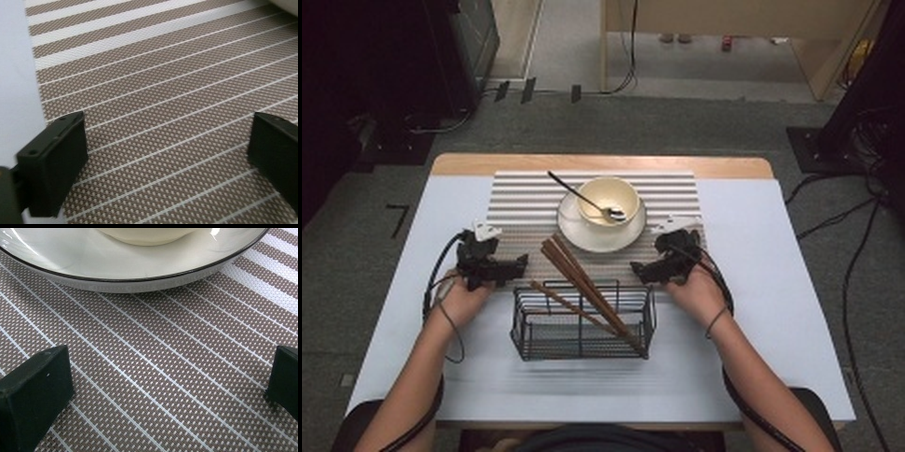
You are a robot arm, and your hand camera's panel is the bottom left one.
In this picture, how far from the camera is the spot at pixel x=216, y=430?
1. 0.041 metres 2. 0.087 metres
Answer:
2.
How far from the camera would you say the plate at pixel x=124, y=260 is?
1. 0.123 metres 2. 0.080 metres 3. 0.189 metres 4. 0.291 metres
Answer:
1.
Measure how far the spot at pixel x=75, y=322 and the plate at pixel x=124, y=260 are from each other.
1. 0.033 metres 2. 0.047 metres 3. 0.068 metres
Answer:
2.
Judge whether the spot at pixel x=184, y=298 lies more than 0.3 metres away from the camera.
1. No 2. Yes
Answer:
1.
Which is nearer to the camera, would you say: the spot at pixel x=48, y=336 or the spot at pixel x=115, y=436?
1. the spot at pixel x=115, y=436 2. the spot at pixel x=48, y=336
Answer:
1.
